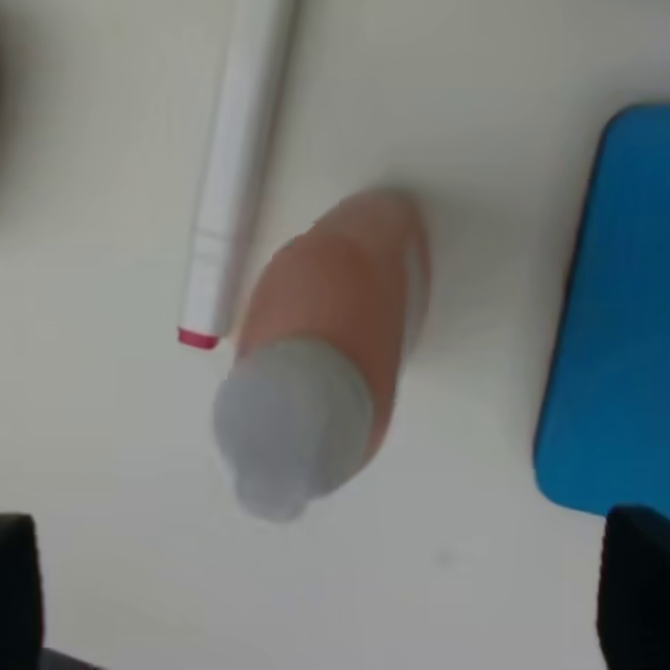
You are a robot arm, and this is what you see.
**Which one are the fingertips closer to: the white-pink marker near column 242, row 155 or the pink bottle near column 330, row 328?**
That would be the pink bottle.

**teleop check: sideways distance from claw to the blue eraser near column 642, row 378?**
Looks like 86 millimetres to the right.

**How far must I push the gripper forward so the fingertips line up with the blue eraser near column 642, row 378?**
Looks like 100 millimetres.

